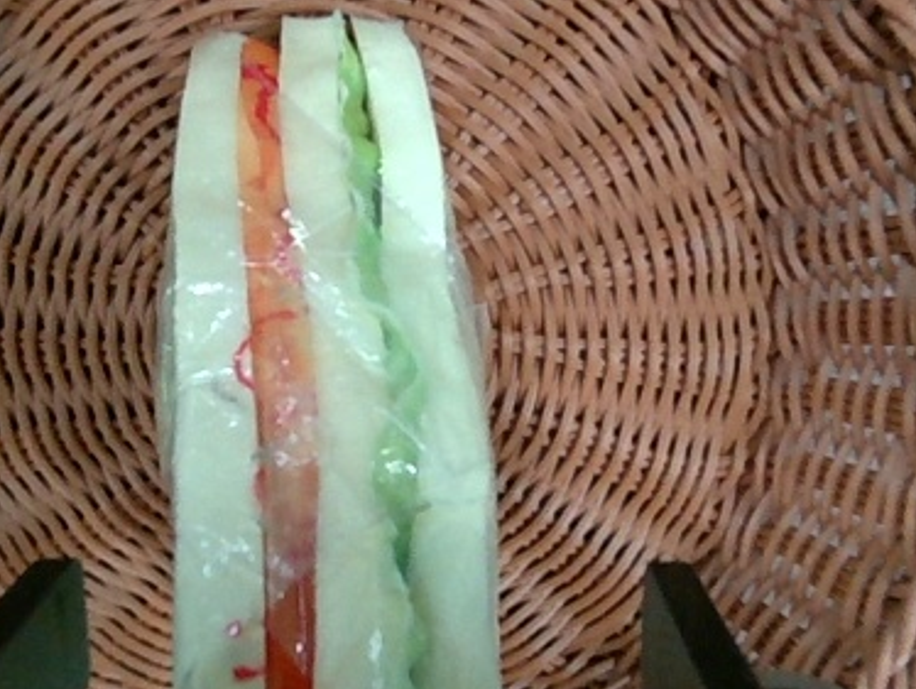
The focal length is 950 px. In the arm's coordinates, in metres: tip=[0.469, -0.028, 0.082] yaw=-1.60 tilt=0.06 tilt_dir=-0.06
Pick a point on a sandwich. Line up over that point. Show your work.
Sandwich: pixel (326, 489)
Going straight down, the gripper lands at: (372, 582)
Error right in the picture ≈ -0.005 m
Error up in the picture ≈ 0.024 m
Picture right, in the arm's axes = (cos(yaw), sin(yaw)) = (cos(-1.60), sin(-1.60)) = (-0.029, -1.000)
Picture up, in the arm's axes = (-sin(yaw), cos(yaw)) = (1.000, -0.029)
Move = error right × picture right + error up × picture up = -0.005 × (-0.029, -1.000) + 0.024 × (1.000, -0.029) = (0.024, 0.004) m
Target = tip + move = (0.469, -0.028) + (0.024, 0.004) = (0.493, -0.024) m
Length of the move = √(0.024² + 0.004²) = 0.024 m
Lined up to begin with (within 0.02 m)? 0.024 ≥ 0.02, so no
